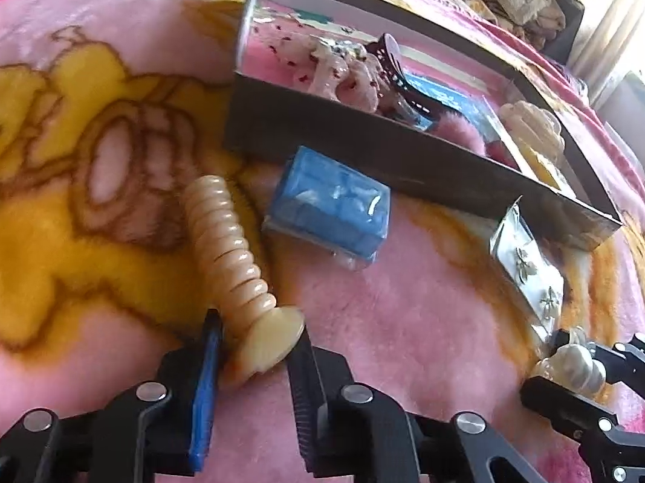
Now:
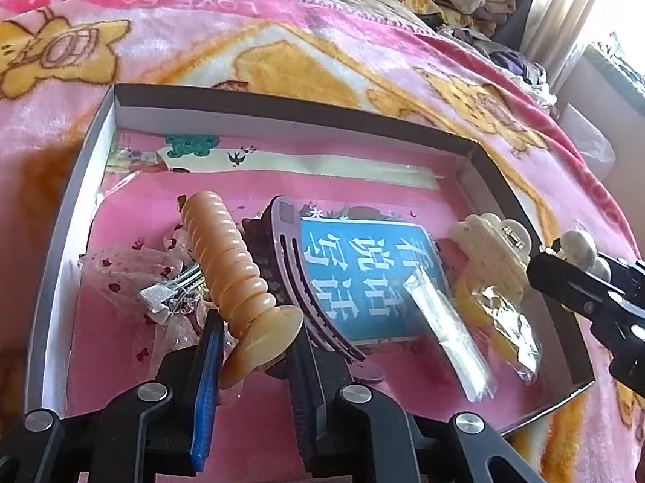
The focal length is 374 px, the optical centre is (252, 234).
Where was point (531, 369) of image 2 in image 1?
[570, 200]
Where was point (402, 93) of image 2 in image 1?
hidden
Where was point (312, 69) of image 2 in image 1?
hidden
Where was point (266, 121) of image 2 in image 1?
[367, 14]
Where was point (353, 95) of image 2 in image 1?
hidden
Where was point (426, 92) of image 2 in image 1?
hidden
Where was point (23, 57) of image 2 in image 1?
out of view
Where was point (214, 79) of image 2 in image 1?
out of view
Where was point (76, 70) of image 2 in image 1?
out of view
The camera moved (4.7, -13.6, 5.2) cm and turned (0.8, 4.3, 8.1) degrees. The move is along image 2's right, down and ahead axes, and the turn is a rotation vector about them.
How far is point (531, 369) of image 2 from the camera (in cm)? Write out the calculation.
Match in image 1: (570, 200)
Lens distortion: too large to triangulate
Depth ≈ 16.8 cm
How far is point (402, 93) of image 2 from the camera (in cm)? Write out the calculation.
Match in image 1: hidden, so can't triangulate
Depth ≈ 39.1 cm
